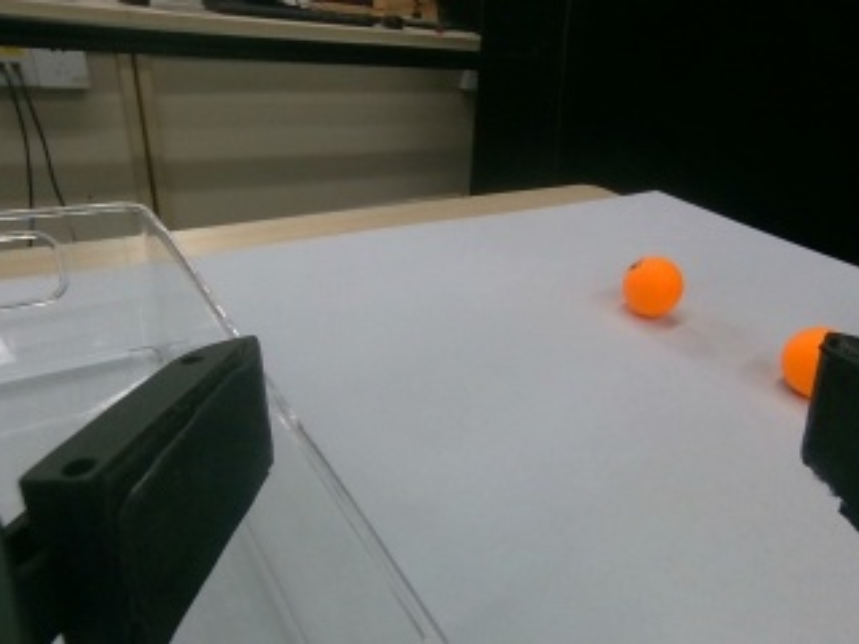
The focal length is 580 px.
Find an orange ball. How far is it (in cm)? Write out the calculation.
Pixel: (653, 277)
Endpoints: (624, 288), (683, 288)
Size in the image = 683 - 624 = 59 px
Real size ~ 3.8 cm
Distance from the camera = focal length * real size / size in the image = 580 * 3.8 / 59 = 37.4 cm
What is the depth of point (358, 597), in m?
0.128
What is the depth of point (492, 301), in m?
0.393
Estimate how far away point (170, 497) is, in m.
0.064
